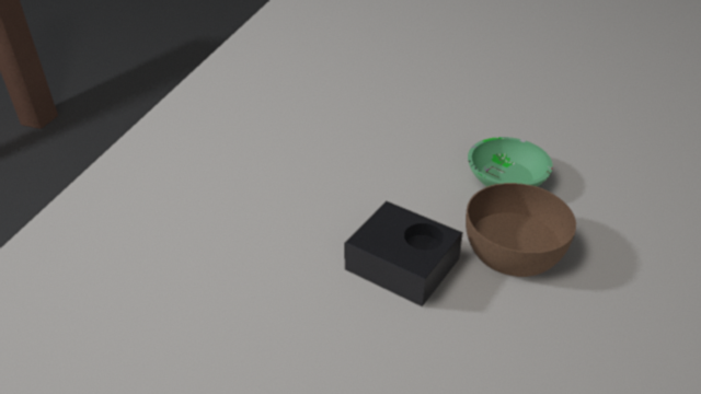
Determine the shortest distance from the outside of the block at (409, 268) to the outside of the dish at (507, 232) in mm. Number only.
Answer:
5
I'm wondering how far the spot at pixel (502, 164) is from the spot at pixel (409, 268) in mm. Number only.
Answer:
171
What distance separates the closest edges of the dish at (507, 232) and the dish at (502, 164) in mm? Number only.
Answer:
13
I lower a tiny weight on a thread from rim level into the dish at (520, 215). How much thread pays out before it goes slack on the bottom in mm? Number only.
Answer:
24
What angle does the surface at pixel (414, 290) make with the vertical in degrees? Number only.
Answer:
0
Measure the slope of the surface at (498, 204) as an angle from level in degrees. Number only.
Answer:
74
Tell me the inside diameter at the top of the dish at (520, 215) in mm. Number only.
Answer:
72
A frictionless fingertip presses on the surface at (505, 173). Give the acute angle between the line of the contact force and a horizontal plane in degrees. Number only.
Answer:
90
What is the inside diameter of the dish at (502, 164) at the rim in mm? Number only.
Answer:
60
